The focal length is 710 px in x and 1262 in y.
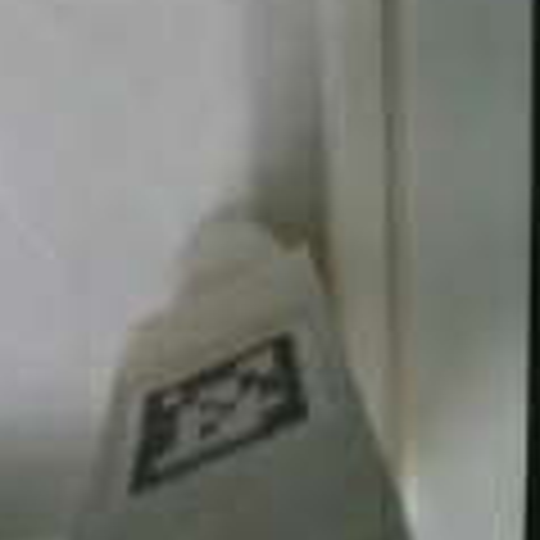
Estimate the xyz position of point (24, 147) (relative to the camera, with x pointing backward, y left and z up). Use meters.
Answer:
(-0.131, 0.046, 0.013)

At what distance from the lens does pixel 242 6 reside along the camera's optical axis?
13.2 centimetres

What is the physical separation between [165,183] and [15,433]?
4.0 centimetres

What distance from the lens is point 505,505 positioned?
0.124 metres

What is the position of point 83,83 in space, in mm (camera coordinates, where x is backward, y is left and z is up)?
(-131, 35, 20)

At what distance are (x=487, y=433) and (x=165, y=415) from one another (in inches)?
2.31

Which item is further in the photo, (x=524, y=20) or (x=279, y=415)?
(x=524, y=20)

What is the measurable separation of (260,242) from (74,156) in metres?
0.036

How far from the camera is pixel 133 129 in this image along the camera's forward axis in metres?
0.132

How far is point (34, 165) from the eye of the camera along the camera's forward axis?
13.1 cm

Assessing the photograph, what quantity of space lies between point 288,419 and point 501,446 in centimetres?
5.5

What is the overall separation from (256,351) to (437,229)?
3.7 centimetres

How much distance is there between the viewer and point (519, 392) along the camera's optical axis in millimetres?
121

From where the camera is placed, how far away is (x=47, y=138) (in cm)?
13.1

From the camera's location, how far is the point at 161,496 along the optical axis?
0.252ft

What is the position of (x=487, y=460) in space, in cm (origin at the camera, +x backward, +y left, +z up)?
(-12.2, -3.6, -1.8)

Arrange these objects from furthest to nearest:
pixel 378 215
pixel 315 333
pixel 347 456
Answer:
pixel 378 215 → pixel 315 333 → pixel 347 456

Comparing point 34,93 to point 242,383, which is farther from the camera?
point 34,93

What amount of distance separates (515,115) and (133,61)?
6.6 cm

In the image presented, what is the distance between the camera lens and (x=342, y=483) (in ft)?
0.229

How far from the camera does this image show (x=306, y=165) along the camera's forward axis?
0.135 metres

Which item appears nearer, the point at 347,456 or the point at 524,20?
the point at 347,456

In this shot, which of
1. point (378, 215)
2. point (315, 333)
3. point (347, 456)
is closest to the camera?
point (347, 456)
